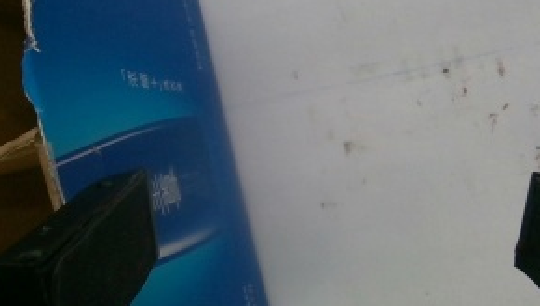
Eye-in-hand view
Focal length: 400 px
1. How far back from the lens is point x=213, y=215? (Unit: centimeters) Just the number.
22.9
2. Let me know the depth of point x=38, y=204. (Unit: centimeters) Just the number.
23.1
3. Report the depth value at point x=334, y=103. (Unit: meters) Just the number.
0.261
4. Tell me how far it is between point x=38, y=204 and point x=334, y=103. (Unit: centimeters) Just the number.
18.4
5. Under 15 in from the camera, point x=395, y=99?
Yes.
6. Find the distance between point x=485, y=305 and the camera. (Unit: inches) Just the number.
9.9
